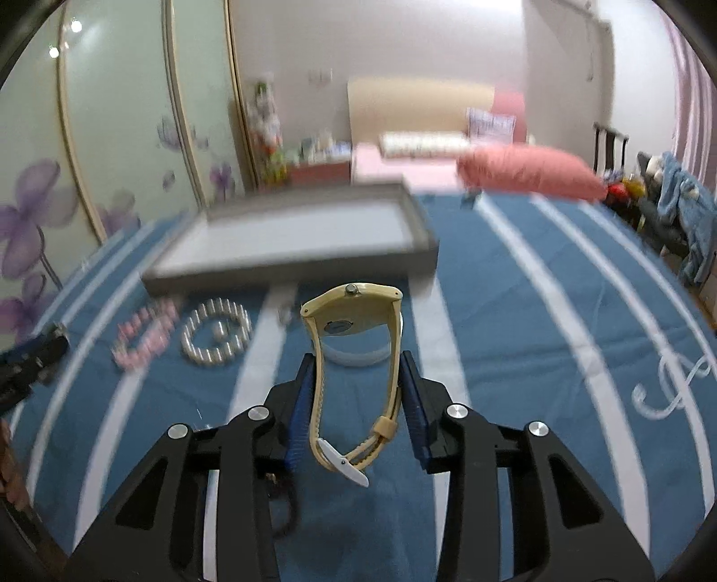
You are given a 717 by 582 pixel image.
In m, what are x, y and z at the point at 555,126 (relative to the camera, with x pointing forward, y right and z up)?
(1.698, 1.793, 1.491)

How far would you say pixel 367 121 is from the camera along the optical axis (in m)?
1.829

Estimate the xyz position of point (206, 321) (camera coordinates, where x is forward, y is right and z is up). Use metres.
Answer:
(0.230, -0.141, -0.029)

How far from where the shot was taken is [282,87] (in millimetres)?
1682

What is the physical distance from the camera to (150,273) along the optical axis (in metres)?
0.265

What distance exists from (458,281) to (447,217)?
140 millimetres

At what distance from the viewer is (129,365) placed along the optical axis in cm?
18.5

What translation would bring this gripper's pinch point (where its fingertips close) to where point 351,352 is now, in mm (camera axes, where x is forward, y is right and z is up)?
(67, -6, -8)

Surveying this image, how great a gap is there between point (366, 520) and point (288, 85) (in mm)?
2393

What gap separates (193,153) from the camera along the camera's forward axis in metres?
1.262

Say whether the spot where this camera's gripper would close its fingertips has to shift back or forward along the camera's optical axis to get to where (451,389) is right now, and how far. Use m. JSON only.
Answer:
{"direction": "forward", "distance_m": 0.035}

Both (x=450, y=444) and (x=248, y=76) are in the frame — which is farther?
(x=248, y=76)

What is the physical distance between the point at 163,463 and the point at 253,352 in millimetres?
153

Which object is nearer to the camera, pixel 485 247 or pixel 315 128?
pixel 485 247

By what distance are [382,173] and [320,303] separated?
1483 mm

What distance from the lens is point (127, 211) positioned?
85.3 centimetres

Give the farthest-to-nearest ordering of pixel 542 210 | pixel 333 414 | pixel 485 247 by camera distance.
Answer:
pixel 542 210
pixel 485 247
pixel 333 414

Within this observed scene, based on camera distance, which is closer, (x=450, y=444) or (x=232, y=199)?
(x=450, y=444)

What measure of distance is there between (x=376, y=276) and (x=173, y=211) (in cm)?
143.3

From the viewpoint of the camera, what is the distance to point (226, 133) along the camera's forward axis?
161.1cm

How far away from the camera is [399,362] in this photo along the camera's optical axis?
110 mm

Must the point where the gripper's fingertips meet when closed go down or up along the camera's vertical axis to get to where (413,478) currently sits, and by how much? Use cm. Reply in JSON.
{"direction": "down", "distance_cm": 6.5}

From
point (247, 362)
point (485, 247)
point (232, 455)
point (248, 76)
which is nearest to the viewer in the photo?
point (232, 455)

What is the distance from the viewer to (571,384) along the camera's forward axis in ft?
0.485

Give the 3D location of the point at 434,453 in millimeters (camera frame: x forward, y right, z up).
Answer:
(64, 21, -44)

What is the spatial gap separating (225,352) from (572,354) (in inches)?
10.82

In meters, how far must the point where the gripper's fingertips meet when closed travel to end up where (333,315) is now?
0.028
